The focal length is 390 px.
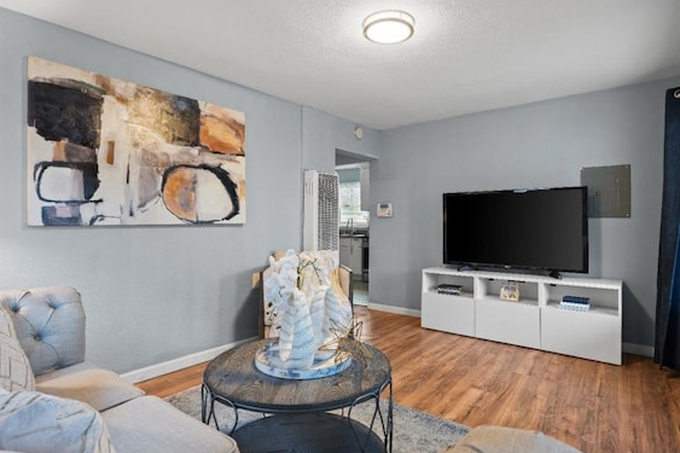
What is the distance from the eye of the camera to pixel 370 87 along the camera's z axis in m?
3.56

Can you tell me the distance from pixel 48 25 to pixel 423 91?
9.41ft

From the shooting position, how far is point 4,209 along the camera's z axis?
2305mm

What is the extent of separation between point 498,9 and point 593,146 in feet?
7.02

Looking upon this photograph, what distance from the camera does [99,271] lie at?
269 cm

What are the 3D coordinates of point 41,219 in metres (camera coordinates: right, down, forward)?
(-1.81, -0.05, 2.42)

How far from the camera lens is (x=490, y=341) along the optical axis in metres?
3.84

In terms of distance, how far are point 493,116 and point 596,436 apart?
3191mm

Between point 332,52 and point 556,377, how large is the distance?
2967 mm

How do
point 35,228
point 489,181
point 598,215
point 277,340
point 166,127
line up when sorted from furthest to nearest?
point 489,181, point 598,215, point 166,127, point 35,228, point 277,340

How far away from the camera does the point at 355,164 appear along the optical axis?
6.15m

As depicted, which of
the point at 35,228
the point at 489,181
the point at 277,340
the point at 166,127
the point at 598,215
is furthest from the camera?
the point at 489,181

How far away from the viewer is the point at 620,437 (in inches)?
82.7

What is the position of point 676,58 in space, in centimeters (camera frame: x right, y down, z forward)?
(257, -128, 284)

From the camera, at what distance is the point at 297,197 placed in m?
4.06

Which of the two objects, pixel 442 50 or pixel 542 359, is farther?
pixel 542 359

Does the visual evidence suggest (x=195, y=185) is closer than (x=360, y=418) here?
No

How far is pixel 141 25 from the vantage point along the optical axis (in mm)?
2452

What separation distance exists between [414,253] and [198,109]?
3011 millimetres

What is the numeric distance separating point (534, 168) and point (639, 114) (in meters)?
0.98

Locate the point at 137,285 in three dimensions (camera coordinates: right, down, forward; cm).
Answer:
(-147, 43, 288)

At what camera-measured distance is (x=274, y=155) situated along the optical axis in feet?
12.5

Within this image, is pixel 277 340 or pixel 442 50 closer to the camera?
pixel 277 340
